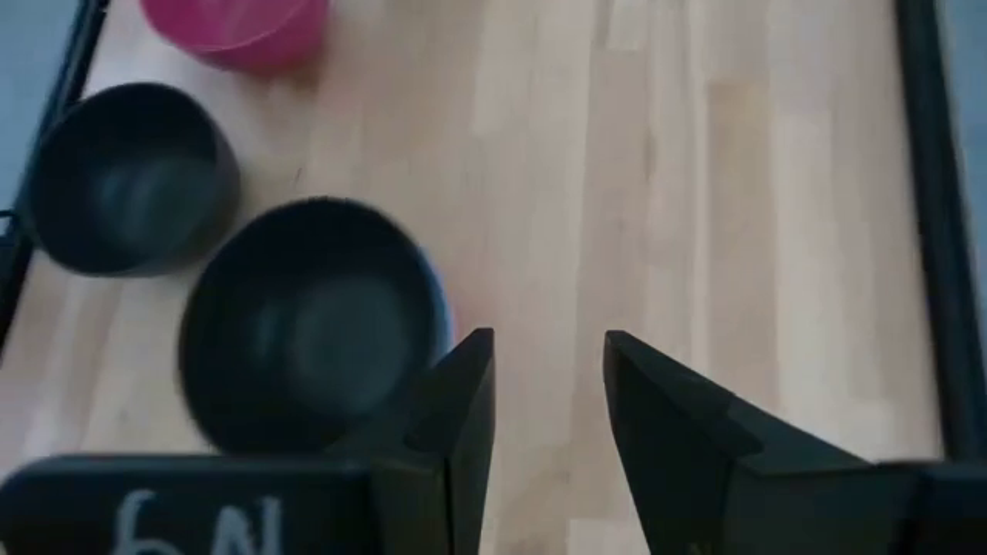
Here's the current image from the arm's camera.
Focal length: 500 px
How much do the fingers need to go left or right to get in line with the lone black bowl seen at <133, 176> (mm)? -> 308 mm to the left
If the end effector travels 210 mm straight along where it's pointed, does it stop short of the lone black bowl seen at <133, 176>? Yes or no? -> yes
